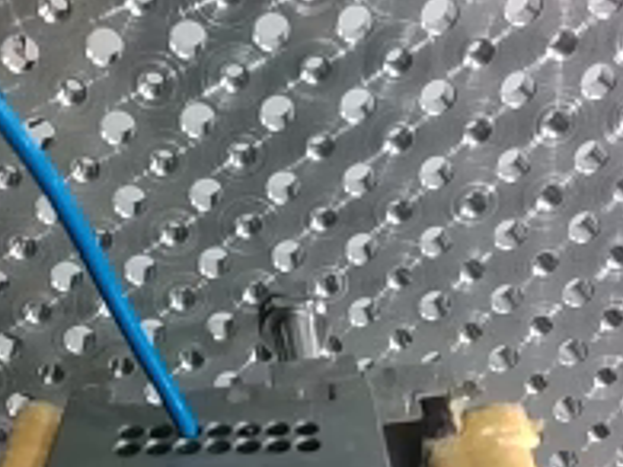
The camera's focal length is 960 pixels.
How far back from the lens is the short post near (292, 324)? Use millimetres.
around 265 mm
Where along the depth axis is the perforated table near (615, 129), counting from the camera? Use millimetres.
around 254 mm
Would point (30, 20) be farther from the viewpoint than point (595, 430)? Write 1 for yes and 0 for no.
0
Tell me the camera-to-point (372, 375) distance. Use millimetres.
around 281 mm
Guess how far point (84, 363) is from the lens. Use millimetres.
around 268 mm
